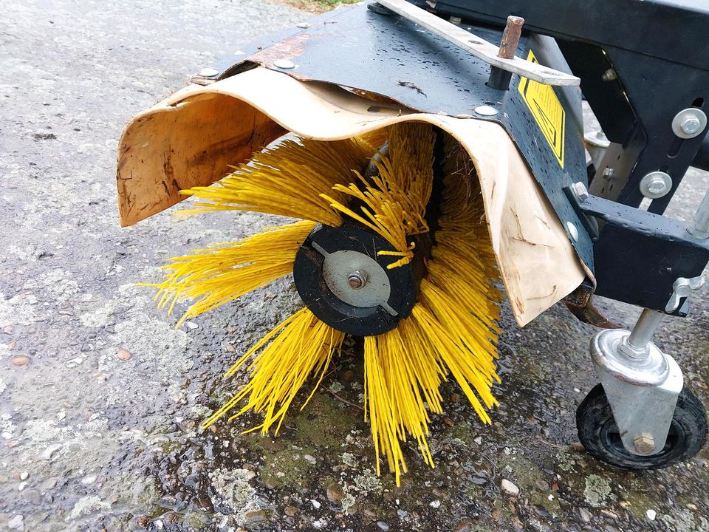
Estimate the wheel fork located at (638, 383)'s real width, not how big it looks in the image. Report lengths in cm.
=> 9.2 centimeters, roughly.
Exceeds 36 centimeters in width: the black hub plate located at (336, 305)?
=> No
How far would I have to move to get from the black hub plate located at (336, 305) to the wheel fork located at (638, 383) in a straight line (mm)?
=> Estimated: 364 millimeters.
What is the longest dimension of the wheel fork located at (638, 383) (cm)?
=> It's 14.8 centimeters long.
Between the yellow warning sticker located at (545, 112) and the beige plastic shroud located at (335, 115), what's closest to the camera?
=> It's the beige plastic shroud.
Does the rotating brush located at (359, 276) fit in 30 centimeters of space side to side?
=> No
